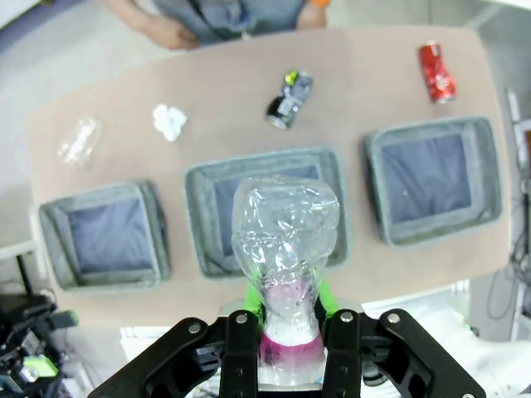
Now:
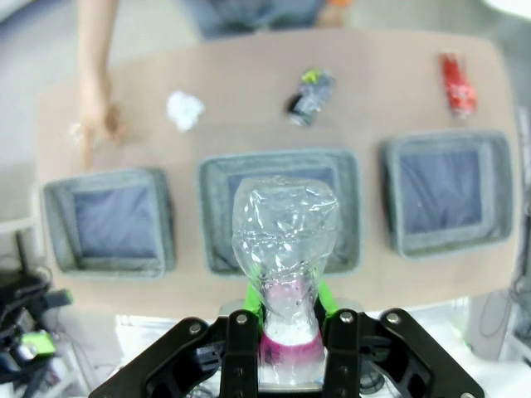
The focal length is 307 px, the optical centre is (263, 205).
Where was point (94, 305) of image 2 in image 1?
[97, 319]
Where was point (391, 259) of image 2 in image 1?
[379, 250]
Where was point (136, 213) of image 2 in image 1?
[130, 226]
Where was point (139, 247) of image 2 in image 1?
[135, 259]
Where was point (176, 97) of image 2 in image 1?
[160, 109]
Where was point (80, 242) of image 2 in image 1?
[78, 259]
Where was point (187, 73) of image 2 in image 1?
[168, 86]
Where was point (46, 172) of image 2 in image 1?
[41, 193]
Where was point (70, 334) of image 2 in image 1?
[80, 354]
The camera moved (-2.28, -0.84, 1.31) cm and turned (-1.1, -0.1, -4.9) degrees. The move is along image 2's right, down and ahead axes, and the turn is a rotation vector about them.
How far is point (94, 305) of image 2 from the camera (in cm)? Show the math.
Same point in image 1: (97, 319)
Lens distortion: too large to triangulate
Depth ≈ 65.8 cm
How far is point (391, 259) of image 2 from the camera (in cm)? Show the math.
Same point in image 1: (379, 250)
Lens distortion: too large to triangulate
Depth ≈ 59.1 cm
